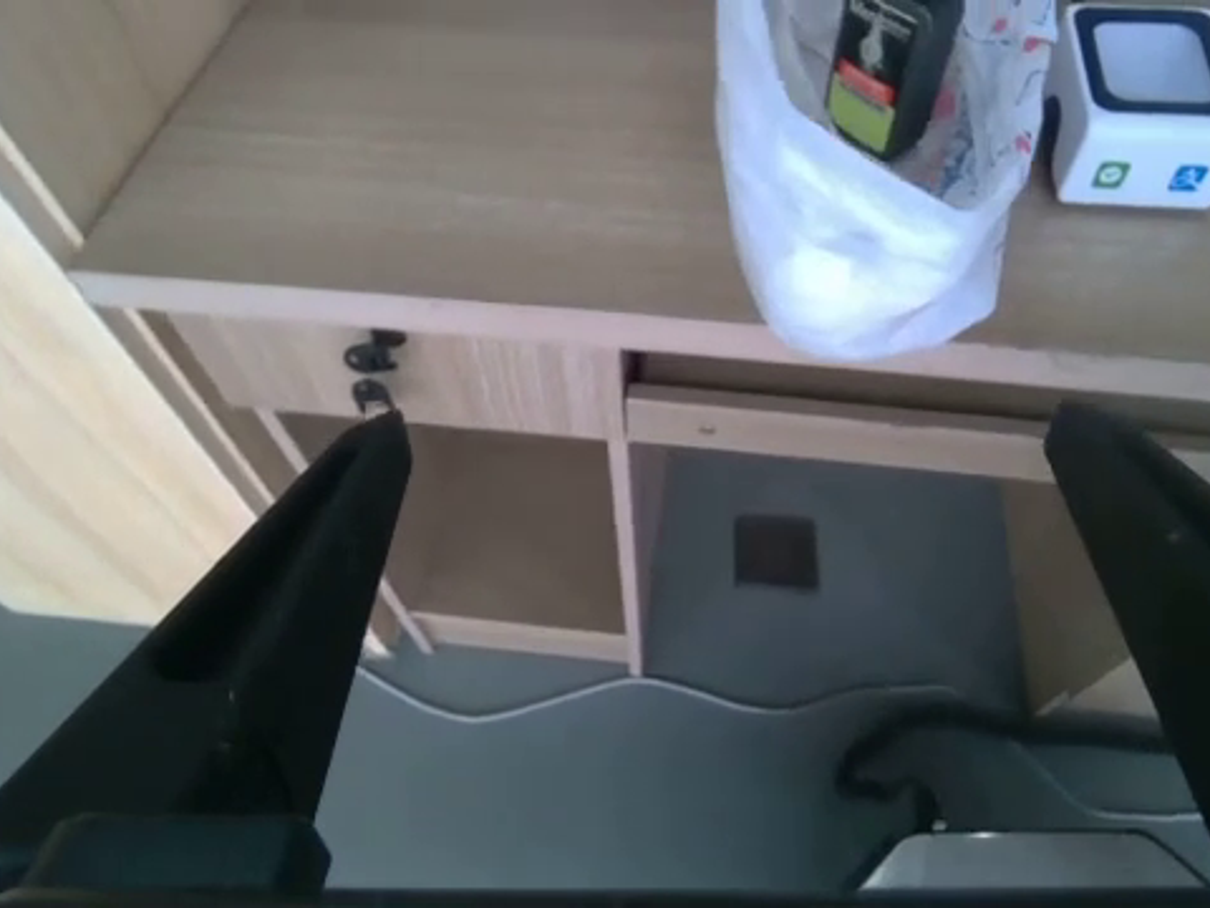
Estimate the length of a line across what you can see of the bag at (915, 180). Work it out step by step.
Actual size: about 13.0 cm
Opposite edges: (727, 180), (1024, 180)
Size in the image = 1024 - 727 = 297 px
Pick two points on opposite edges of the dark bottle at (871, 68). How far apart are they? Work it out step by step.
Actual size: about 6.3 cm
Opposite edges: (832, 60), (940, 84)
Size in the image = sqrt((940 - 832)^2 + (84 - 60)^2) = 111 px
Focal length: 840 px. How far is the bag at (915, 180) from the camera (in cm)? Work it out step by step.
Depth = focal length * actual size / size in the image = 840 * 13.0 / 297 = 36.8 cm
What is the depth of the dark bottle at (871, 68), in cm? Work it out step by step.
Depth = focal length * actual size / size in the image = 840 * 6.3 / 111 = 47.7 cm
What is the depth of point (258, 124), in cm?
52.8
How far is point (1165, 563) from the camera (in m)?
0.101
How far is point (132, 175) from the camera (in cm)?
50.2
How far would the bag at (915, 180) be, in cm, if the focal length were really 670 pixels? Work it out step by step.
Depth = focal length * actual size / size in the image = 670 * 13.0 / 297 = 29.3 cm
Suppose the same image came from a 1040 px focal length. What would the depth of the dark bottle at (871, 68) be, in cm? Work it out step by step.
Depth = focal length * actual size / size in the image = 1040 * 6.3 / 111 = 59.0 cm
